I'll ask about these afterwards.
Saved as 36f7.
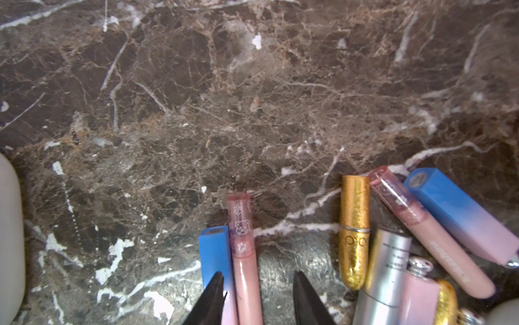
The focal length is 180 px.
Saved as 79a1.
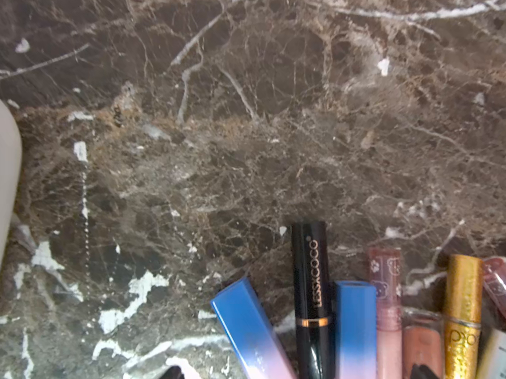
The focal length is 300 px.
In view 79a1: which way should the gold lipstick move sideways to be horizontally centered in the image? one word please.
Left
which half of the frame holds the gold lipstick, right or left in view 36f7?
Right
